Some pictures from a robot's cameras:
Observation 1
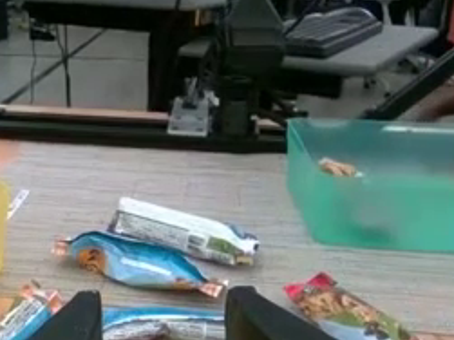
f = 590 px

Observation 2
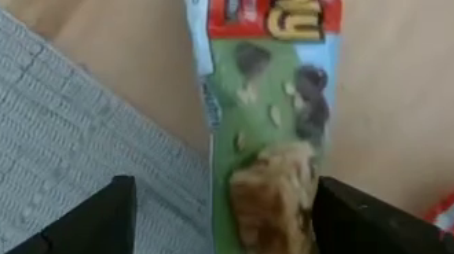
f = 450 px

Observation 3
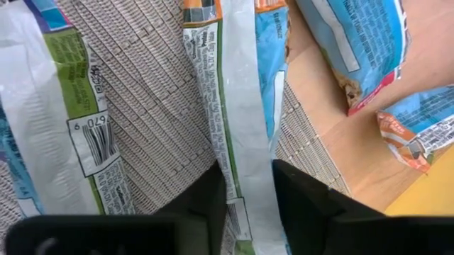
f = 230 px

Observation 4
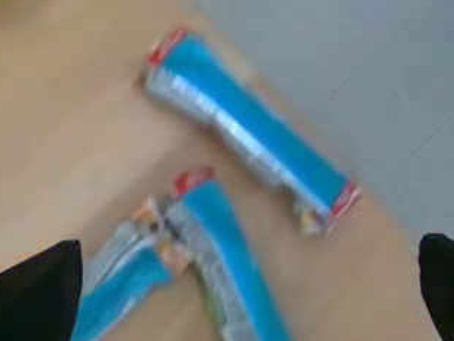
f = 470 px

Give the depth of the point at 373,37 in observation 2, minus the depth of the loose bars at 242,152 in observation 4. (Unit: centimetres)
-11.4 cm

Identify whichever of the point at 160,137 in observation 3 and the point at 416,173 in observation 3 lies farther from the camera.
The point at 416,173 in observation 3

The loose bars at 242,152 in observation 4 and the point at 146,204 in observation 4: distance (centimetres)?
5.6 cm

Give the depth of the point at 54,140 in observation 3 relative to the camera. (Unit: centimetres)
6.8 cm

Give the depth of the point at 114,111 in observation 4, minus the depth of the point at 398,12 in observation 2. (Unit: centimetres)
13.0 cm

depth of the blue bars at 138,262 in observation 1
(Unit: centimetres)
42.6 cm

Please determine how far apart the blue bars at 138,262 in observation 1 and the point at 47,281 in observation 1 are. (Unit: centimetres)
7.3 cm

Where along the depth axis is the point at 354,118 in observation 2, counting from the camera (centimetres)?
12.2 cm

